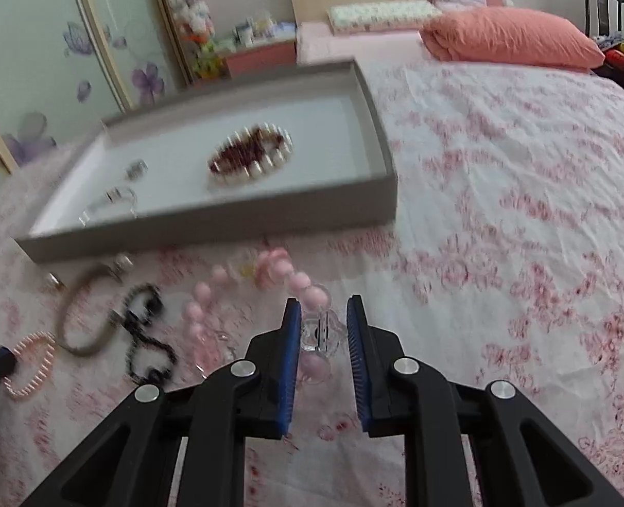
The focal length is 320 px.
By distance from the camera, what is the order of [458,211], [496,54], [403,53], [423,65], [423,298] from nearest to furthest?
[423,298], [458,211], [423,65], [496,54], [403,53]

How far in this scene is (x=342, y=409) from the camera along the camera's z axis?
0.401ft

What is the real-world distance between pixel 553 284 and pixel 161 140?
36.8cm

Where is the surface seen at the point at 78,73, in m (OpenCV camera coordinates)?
(-1.075, -0.776, 0.967)

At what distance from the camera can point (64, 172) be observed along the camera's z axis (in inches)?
10.52

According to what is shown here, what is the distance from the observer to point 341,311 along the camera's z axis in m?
0.151

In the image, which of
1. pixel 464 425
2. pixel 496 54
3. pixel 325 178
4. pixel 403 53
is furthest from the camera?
pixel 403 53

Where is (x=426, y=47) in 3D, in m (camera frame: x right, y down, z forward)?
(0.526, -0.945, 1.172)

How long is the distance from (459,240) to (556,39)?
1.244 metres

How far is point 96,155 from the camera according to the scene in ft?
1.045

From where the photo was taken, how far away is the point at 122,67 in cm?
126.1

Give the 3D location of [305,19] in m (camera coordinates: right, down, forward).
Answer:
(-0.058, -1.525, 1.676)

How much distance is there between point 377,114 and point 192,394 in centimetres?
19.5

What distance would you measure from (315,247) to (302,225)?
1.4cm

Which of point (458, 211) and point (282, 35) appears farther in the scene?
point (282, 35)

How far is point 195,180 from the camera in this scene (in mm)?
241

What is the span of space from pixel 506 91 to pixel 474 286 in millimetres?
263

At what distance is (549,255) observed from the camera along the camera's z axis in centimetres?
14.3

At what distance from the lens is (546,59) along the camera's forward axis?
2.481ft

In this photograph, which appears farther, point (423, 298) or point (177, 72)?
point (177, 72)

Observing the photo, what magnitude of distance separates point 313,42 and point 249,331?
1.687m

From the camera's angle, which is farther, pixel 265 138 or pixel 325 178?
pixel 265 138

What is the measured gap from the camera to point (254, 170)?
221 millimetres
